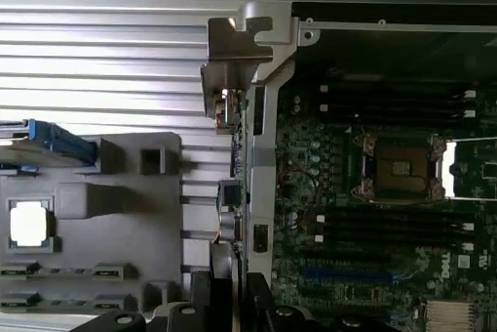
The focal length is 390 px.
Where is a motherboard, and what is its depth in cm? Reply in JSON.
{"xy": [392, 195], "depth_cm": 40.3}
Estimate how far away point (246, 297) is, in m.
0.14
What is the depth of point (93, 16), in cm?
46.1
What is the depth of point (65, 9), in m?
0.47
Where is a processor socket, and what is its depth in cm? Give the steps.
Pixel: (401, 165)
Edge pixels: (362, 168), (439, 170)
Apparent size = sqrt((439 - 362)^2 + (170 - 168)^2) = 77 px
Real size ≈ 7.8 cm
Depth = focal length * real size / apparent size = 390 * 7.8 / 77 = 39.5 cm
